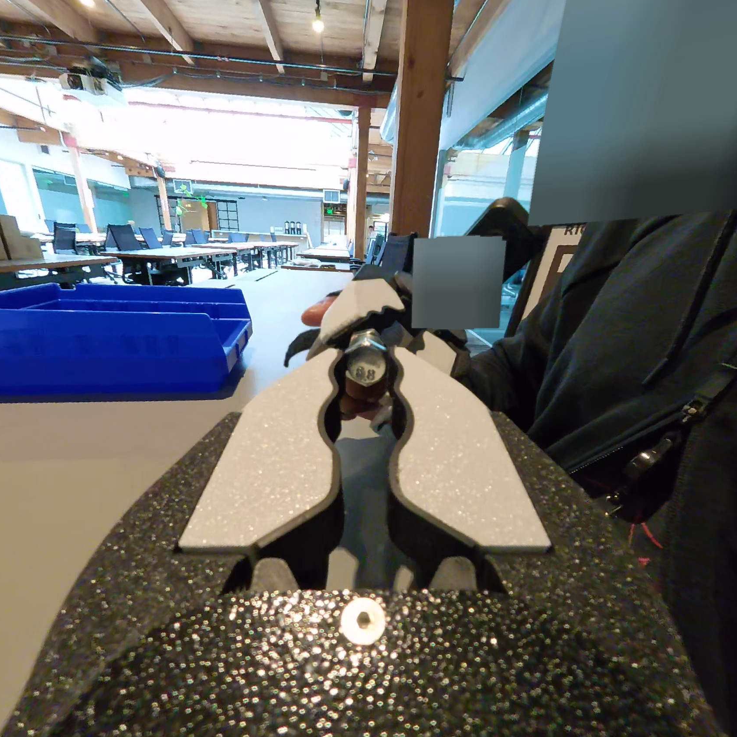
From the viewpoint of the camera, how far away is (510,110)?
413.9cm

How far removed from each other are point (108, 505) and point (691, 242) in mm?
434

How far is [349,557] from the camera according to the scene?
21.9 cm

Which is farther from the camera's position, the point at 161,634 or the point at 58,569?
the point at 58,569

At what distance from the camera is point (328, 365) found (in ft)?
0.381

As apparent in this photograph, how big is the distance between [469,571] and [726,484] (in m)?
0.189

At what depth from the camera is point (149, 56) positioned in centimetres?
466.4

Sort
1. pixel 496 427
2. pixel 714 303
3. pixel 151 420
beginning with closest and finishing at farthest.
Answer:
pixel 496 427 → pixel 714 303 → pixel 151 420

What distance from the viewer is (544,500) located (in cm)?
7.2

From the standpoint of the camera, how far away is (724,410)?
177 millimetres

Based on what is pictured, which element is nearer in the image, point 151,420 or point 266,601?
point 266,601

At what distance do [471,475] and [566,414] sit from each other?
9.33 inches

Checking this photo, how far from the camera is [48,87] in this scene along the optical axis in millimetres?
5091

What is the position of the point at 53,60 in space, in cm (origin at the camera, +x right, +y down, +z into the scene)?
(-381.1, -370.6, 442.5)

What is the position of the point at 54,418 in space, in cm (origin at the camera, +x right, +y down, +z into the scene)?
(-32.6, 5.4, 36.2)

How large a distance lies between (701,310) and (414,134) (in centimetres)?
161.4

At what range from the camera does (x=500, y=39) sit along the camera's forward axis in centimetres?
352.9

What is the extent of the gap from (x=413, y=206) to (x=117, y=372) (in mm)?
1480

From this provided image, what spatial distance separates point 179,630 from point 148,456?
316 mm

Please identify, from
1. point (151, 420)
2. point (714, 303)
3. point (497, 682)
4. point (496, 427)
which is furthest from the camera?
point (151, 420)

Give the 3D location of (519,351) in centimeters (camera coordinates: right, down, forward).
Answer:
(17.0, -1.8, 39.7)

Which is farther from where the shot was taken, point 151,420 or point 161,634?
point 151,420

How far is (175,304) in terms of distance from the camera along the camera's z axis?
57.8 cm
